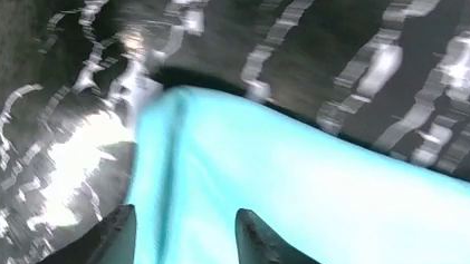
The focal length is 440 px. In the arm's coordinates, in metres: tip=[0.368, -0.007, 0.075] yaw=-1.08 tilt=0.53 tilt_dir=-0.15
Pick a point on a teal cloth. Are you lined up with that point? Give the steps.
Teal cloth: at (416, 234)
Where the gripper would land: (145, 152)
Error right in the image ≈ 0.186 m
Error up in the image ≈ -0.086 m
Image right, in the arm's axes = (cos(yaw), sin(yaw)) = (cos(-1.08), sin(-1.08)) = (0.471, -0.882)
Image up, in the arm's axes = (-sin(yaw), cos(yaw)) = (0.882, 0.471)
Move = error right × image right + error up × image up = 0.186 × (0.471, -0.882) + (-0.086) × (0.882, 0.471) = (0.012, -0.205) m
Goal = tip + move = (0.368, -0.007) + (0.012, -0.205) = (0.380, -0.212) m
Distance to move = √(0.012² + (-0.205)²) = 0.205 m
Lined up (within 0.02 m)? 0.205 ≥ 0.02, so no
